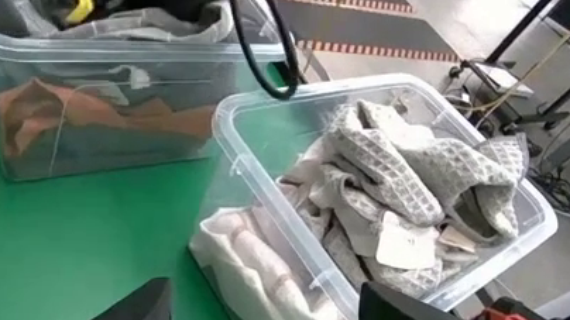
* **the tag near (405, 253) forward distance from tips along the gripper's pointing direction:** 12 centimeters
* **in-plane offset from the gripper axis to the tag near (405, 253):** 8 centimeters right / 4 centimeters down
